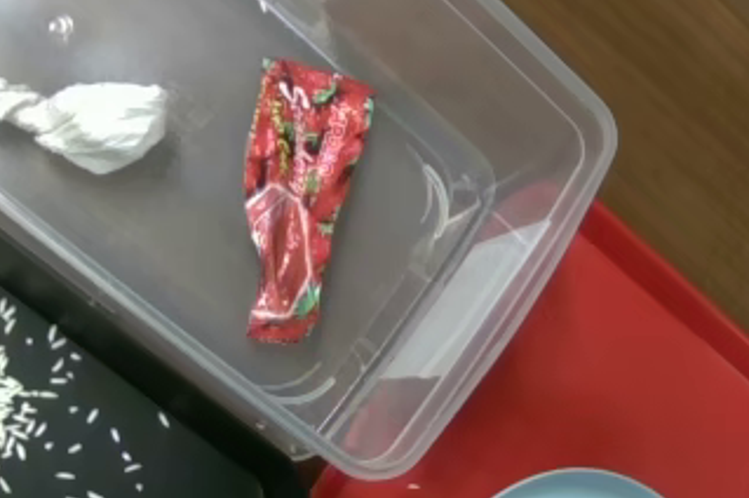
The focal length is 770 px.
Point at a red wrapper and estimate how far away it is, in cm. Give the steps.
Location: (315, 106)
Endpoints: (245, 194), (337, 215)
Size in pixels = √((337 - 245)² + (215 - 194)²) = 94 px
Actual size ≈ 4.2 cm
Distance = focal length × actual size / size in pixels = 770 × 4.2 / 94 = 34.4 cm
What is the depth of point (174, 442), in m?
0.320
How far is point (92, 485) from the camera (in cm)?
30.5
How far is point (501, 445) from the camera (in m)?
0.378
